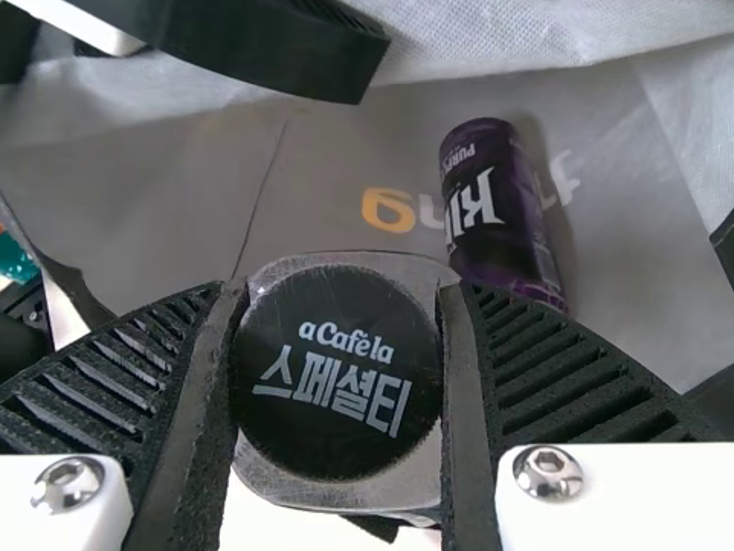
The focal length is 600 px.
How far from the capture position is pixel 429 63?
18.3 cm

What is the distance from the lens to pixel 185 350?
9.6cm

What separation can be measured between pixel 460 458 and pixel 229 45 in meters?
0.119

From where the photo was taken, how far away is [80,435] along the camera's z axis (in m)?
0.078

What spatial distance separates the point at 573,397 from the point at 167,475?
54mm

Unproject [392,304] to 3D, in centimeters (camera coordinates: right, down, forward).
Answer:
(0.4, 0.5, 10.0)

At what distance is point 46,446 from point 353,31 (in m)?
0.127

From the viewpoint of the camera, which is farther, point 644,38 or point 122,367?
point 644,38

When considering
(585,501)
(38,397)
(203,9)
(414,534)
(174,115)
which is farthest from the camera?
(414,534)

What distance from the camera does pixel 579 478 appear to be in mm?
63

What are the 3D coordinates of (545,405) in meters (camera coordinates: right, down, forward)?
(0.024, 0.018, 0.081)

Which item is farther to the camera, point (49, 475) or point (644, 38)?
point (644, 38)

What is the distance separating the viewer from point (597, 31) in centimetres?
17.3

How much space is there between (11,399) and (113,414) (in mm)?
15

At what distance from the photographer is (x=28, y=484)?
0.212ft

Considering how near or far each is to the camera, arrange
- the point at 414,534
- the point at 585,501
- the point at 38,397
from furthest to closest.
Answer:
1. the point at 414,534
2. the point at 38,397
3. the point at 585,501

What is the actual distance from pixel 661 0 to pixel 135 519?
0.166 metres

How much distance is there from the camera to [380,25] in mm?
173

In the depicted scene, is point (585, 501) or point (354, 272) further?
point (354, 272)

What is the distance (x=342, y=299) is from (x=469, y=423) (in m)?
0.032

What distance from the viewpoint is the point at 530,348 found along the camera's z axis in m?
0.095

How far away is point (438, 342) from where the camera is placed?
100mm

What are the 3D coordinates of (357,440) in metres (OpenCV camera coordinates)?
(-0.001, 0.027, 0.100)
